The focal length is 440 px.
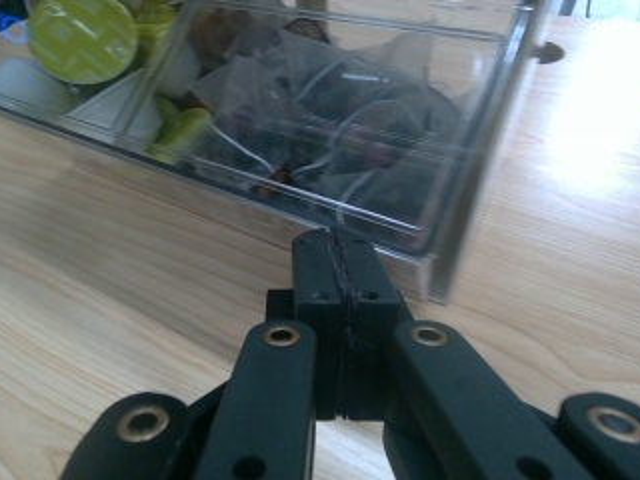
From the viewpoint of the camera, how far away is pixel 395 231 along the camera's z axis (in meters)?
0.12

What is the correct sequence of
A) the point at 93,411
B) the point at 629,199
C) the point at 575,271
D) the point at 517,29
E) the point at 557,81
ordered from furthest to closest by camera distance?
the point at 557,81, the point at 629,199, the point at 575,271, the point at 93,411, the point at 517,29

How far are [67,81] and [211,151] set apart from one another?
0.323 ft

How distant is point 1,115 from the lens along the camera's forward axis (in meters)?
0.20

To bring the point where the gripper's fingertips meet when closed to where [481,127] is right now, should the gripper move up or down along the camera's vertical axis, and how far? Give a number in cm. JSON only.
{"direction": "up", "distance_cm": 4.1}

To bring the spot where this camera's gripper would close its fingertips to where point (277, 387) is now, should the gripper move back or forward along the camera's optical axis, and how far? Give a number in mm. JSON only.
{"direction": "back", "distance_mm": 53}

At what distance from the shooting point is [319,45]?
20.0cm

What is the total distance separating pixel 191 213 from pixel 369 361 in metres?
0.20

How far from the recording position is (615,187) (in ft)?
0.83

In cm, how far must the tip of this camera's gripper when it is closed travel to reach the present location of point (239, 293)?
11.1

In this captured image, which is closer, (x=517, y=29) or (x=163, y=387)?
(x=517, y=29)

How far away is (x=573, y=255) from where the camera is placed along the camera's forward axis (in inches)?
8.76

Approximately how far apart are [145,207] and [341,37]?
0.489 ft

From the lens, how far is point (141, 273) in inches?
8.81

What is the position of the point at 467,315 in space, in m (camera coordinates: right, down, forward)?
(0.066, 0.034, 0.202)

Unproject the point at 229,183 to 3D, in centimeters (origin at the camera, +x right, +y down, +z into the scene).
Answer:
(-3.6, -2.2, 16.9)

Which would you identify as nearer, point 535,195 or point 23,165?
point 535,195

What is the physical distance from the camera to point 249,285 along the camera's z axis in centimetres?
21.7

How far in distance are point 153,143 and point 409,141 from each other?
0.415 feet

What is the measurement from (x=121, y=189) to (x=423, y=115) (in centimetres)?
19.8

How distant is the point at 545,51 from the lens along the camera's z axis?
366 mm

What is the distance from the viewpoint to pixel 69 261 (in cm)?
23.1

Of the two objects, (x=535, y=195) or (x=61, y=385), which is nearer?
(x=61, y=385)

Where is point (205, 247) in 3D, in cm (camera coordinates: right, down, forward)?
(-6.3, 0.4, 23.5)

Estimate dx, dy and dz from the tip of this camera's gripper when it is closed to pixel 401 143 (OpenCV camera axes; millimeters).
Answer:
(30, -44, 57)

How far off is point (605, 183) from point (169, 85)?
249 millimetres

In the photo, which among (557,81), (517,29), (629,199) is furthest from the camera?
(557,81)
